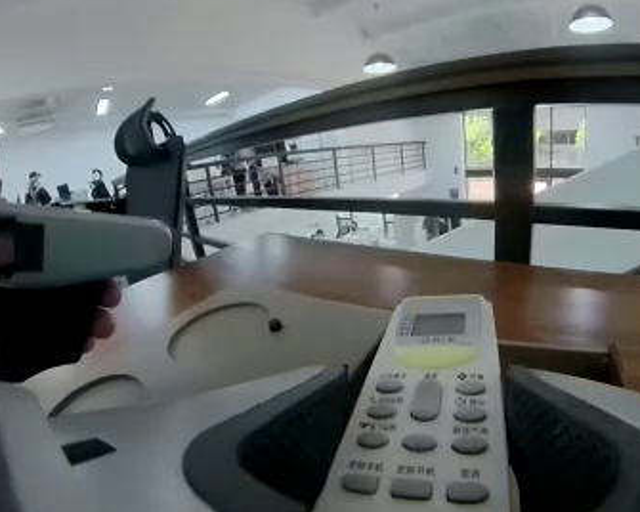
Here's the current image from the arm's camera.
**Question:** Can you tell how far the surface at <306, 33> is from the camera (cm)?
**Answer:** 442.9

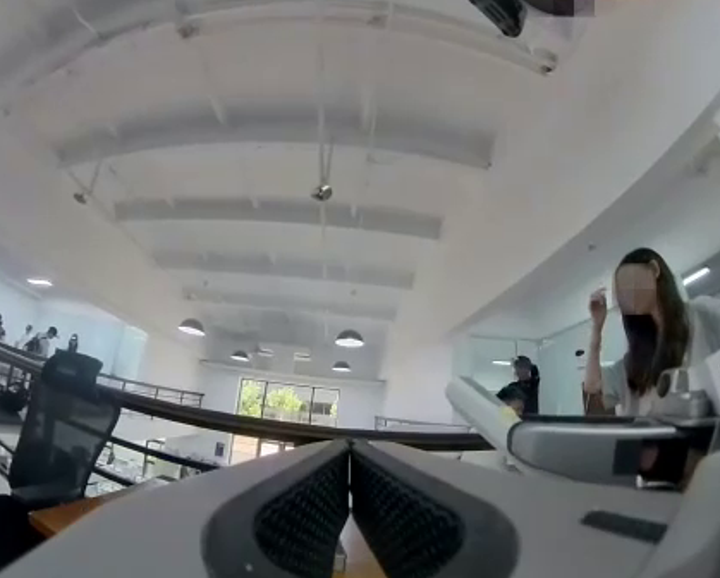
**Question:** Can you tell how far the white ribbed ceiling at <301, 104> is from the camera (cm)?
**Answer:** 229.4

